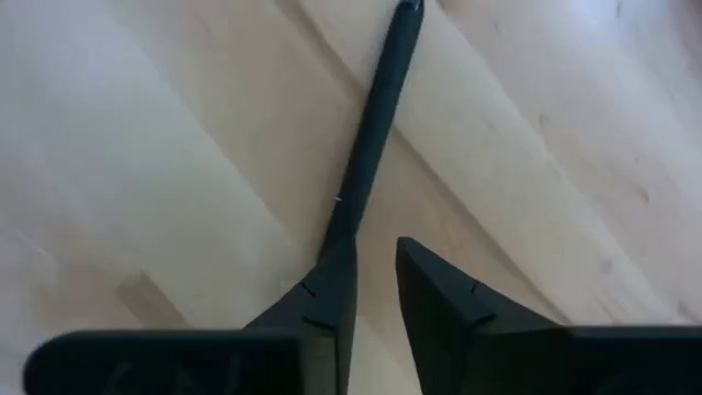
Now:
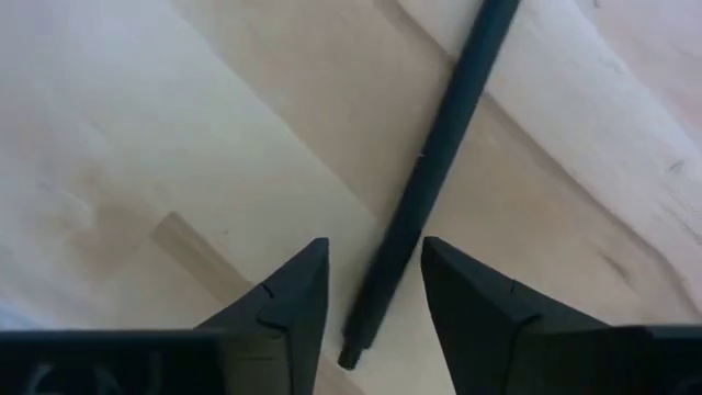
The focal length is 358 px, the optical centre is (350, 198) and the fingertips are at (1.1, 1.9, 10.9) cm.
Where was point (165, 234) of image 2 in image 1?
[126, 292]
